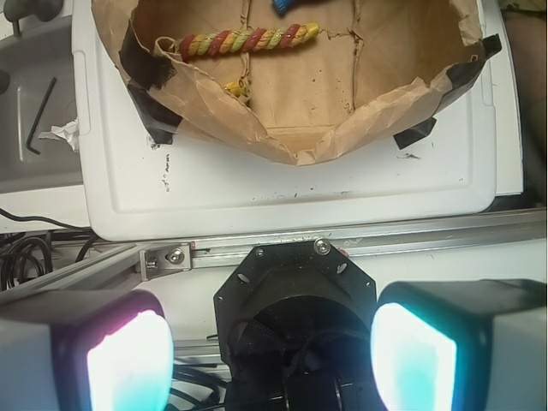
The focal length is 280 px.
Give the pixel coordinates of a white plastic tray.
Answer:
(282,193)

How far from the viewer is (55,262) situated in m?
0.32

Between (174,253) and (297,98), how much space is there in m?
0.20

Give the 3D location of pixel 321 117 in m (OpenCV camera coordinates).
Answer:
(0.058, -0.087, 0.266)

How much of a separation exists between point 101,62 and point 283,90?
193mm

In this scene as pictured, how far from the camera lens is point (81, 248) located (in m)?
0.31

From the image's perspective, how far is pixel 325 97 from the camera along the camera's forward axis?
265mm

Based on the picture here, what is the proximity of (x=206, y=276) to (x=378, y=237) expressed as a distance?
18.5 cm

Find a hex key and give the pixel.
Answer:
[38, 116]

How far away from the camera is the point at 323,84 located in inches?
10.43

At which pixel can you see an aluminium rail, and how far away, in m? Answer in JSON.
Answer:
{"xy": [385, 240], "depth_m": 0.286}

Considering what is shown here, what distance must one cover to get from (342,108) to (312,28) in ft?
0.26

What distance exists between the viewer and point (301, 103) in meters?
0.27

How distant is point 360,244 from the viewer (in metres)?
0.29

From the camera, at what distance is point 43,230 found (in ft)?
1.04

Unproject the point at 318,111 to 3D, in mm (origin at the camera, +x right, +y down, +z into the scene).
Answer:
(55, -93, 266)

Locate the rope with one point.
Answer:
[248, 38]

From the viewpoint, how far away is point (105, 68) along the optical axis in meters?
0.28
